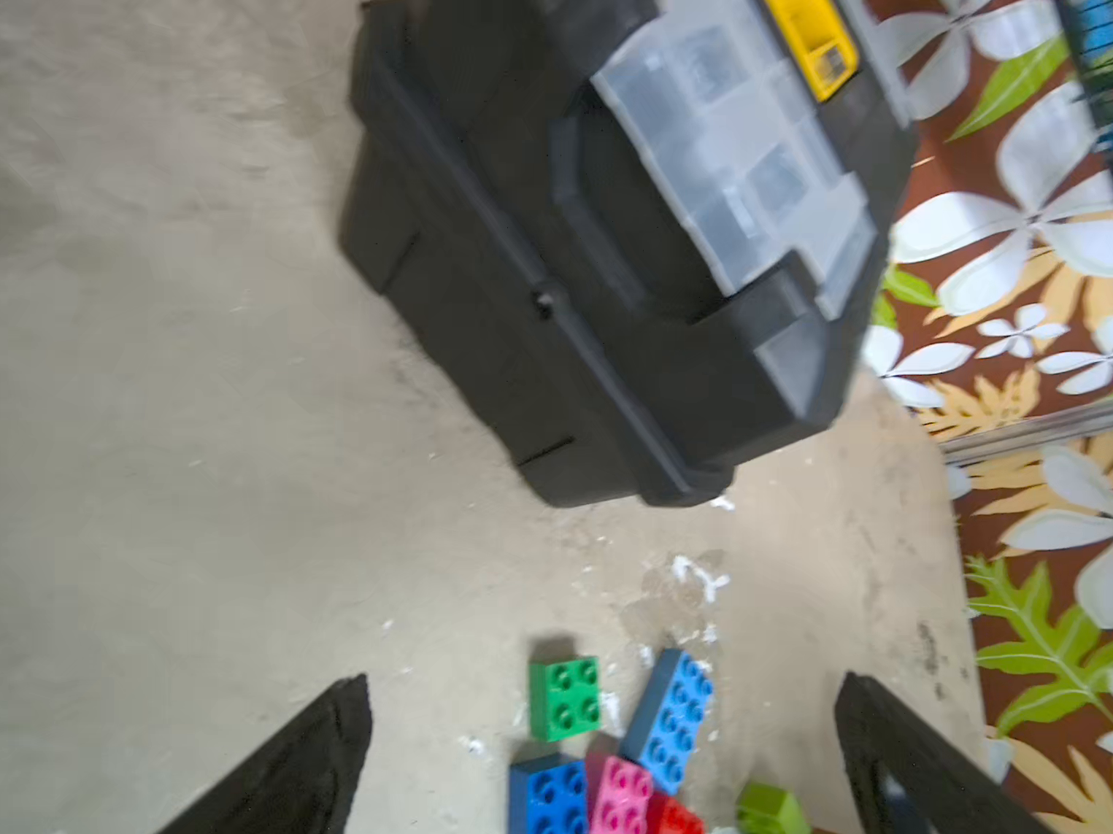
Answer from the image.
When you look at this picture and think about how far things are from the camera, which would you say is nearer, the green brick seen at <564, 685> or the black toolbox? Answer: The black toolbox is nearer the lens.
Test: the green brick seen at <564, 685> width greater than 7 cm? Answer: no
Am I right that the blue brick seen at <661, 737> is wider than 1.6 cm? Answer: yes
